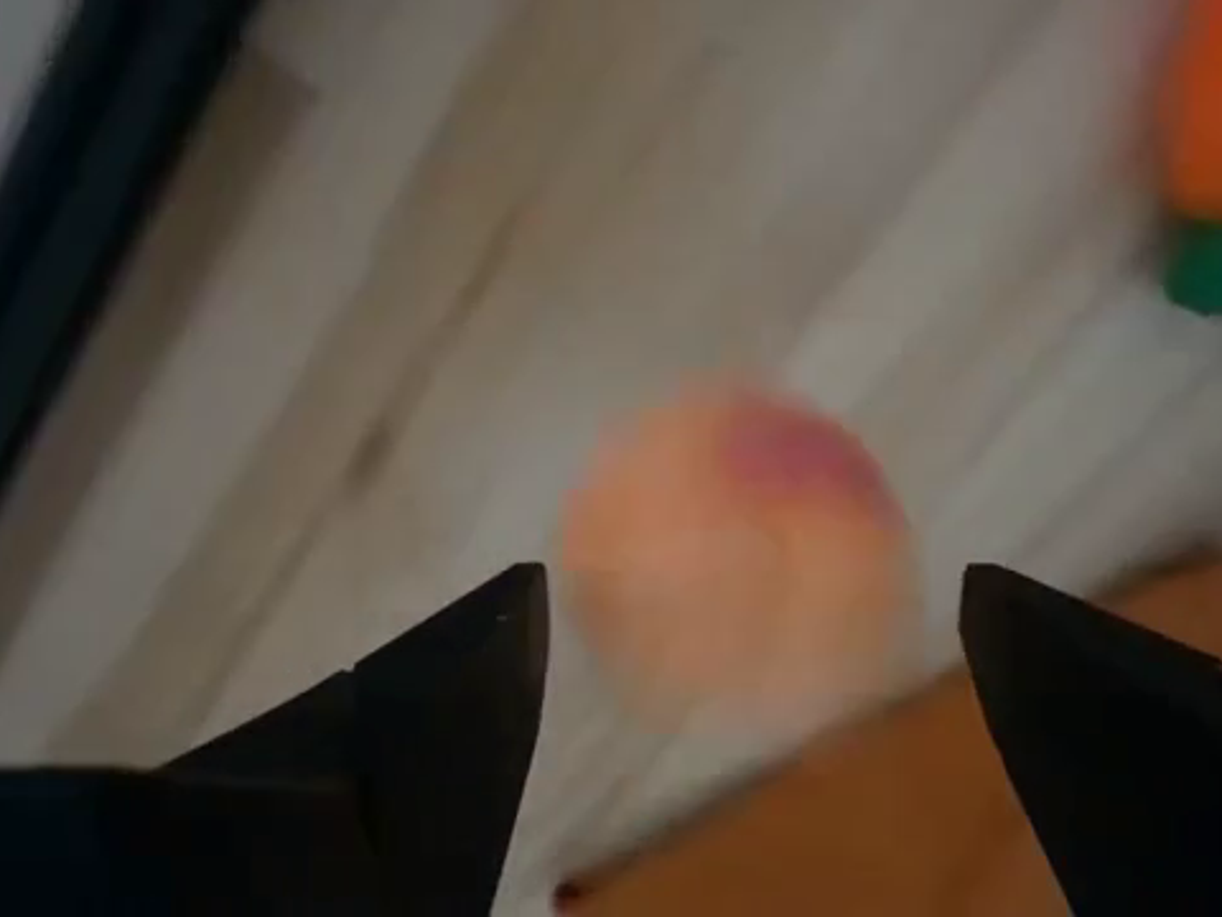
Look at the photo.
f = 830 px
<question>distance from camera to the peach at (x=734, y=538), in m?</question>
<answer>0.218 meters.</answer>
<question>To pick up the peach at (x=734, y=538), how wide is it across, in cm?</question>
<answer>9.3 centimeters.</answer>
